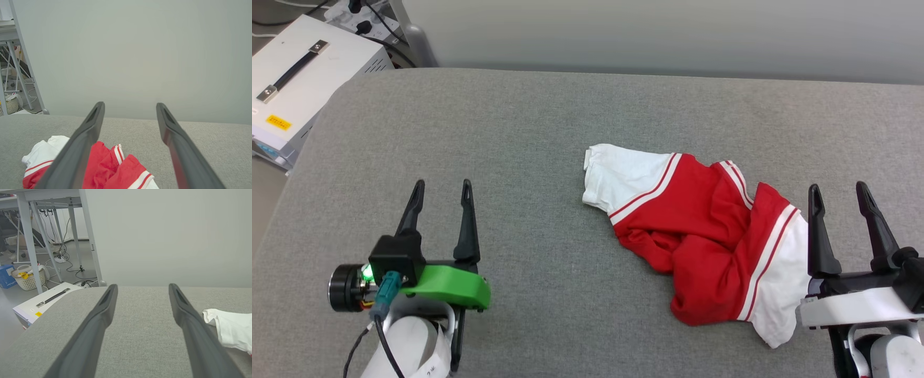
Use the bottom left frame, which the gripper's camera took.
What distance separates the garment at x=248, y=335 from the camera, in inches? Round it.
7 inches
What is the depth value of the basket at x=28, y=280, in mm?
1065 millimeters
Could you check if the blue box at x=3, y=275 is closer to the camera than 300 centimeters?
yes
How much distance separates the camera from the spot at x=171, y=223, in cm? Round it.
48 centimeters
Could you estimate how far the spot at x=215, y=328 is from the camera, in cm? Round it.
23 centimeters
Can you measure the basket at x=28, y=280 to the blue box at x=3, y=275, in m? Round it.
0.29 meters
